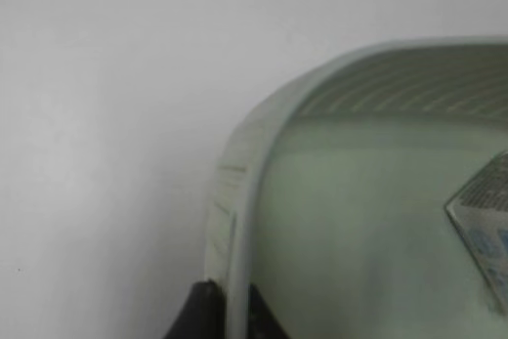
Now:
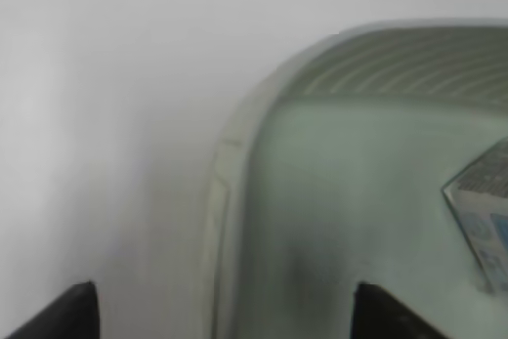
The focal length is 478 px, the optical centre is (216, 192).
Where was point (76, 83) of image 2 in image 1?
[102, 108]
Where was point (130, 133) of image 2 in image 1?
[140, 141]
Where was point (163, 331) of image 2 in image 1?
[168, 287]
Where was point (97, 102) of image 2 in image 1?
[116, 120]
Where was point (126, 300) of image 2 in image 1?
[140, 264]
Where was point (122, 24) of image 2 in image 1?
[133, 67]
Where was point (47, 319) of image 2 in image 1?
on the gripper
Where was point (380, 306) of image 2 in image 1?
on the gripper
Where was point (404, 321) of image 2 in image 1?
on the gripper
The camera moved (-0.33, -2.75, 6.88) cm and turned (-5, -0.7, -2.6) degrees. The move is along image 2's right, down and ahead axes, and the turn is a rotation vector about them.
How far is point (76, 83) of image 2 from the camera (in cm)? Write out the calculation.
Same point in image 1: (102, 108)
Lens distortion: small
With the camera's turn undone = (102, 108) rotated by (5, 0.7, 2.6) degrees = (111, 59)
Parallax in x = 111 - 76 = 35 px
Pixels from centre = 111 - 216 = -105 px
Depth = (focal length * move right - pixels from centre * move ahead) / parallax = (478 * (-0.33) - (-105) * 6.88) / 35 = (-157.74 - (-722.4)) / 35 = 564.66 / 35 = 16.1 cm
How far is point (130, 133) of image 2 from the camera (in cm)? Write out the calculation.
Same point in image 1: (140, 141)
Lens distortion: small
With the camera's turn undone = (140, 141) rotated by (5, 0.7, 2.6) degrees = (148, 95)
Parallax in y = 95 - 133 = -38 px
Pixels from centre = 95 - 192 = -97 px
Depth = (focal length * move down - pixels from centre * move ahead) / parallax = (478 * (-2.75) - (-97) * 6.88) / (-38) = (-1314.5 - (-667.36)) / (-38) = -647.14 / (-38) = 17.0 cm
